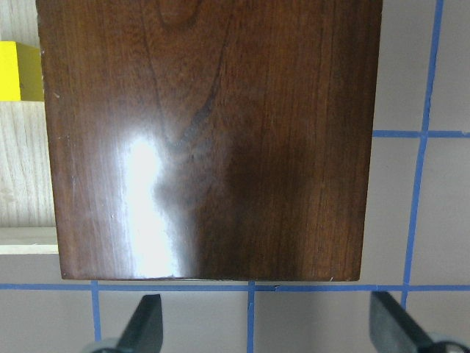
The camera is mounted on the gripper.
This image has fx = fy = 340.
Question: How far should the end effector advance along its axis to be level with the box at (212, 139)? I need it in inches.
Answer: 4.7 in

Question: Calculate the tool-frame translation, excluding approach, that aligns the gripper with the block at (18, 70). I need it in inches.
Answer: left: 8.0 in / up: 5.3 in

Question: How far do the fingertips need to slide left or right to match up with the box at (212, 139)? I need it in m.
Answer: left: 0.033 m

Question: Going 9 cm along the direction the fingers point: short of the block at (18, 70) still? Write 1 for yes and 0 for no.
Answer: 1

